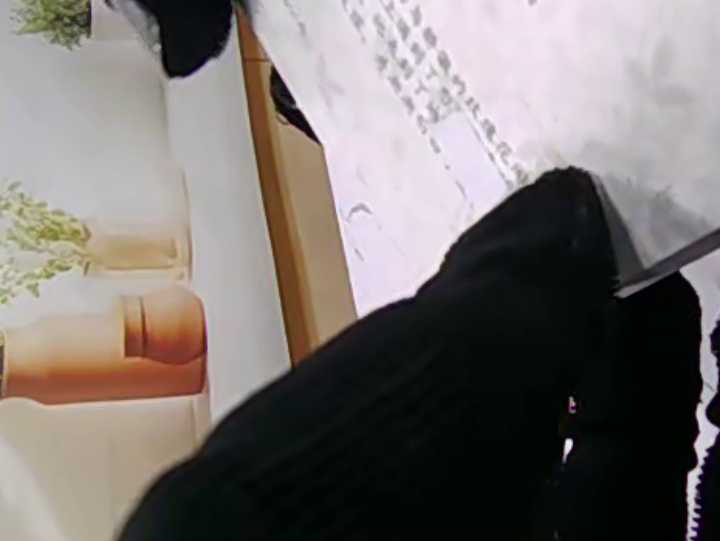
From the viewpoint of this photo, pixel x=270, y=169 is 0.808 meters away.
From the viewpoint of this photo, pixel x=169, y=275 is 0.724 meters away.
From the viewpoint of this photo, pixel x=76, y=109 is 0.826 meters away.
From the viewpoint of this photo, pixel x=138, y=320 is 0.694 meters away.
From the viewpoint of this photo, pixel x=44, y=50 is 0.866 meters away.
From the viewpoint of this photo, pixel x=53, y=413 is 0.641 meters away.
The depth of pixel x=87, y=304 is 0.700 meters.
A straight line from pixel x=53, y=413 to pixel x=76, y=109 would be 0.302 meters long.
